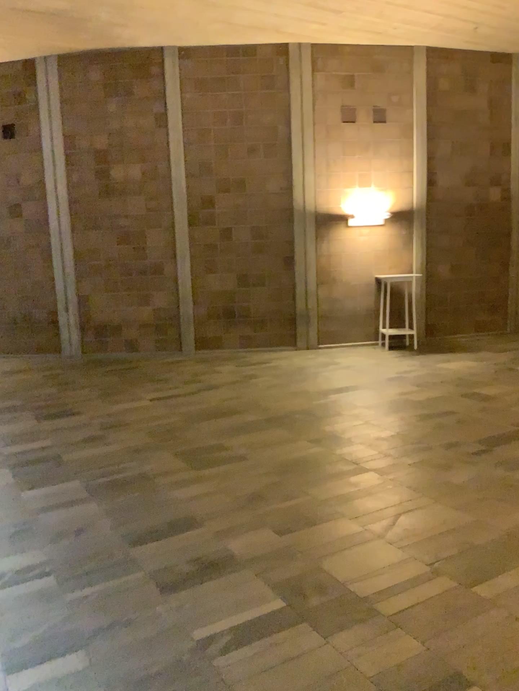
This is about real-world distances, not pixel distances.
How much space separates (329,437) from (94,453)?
194cm

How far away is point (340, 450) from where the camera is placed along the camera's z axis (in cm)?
454

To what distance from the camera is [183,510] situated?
3568 millimetres

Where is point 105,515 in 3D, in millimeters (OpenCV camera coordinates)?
(-937, 1090, 3537)

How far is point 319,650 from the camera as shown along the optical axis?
2281mm

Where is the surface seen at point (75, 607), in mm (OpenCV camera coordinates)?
(-830, 1225, 2623)

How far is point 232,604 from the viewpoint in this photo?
102 inches

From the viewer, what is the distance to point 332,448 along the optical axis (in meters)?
4.61

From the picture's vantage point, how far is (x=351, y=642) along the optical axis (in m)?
2.32

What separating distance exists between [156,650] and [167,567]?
0.63 metres

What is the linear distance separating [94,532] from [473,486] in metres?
2.39

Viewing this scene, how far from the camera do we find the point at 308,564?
2.90 meters

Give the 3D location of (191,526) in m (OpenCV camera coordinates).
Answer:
(-0.39, 1.09, 3.35)

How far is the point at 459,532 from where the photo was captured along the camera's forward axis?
3.19m

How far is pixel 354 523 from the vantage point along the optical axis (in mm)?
3314
